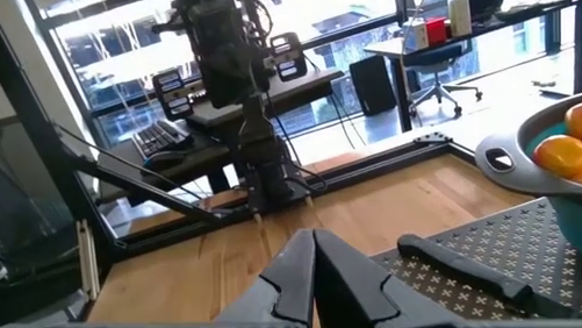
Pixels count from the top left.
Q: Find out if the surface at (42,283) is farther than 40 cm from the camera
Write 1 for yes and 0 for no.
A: 1
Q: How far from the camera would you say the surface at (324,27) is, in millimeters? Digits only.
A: 3628
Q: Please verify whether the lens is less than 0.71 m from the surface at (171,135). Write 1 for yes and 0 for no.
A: 0
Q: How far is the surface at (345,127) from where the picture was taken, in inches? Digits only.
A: 141.4
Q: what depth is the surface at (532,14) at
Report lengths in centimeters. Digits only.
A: 234.9
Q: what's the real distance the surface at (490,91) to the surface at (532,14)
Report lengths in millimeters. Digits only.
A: 1356
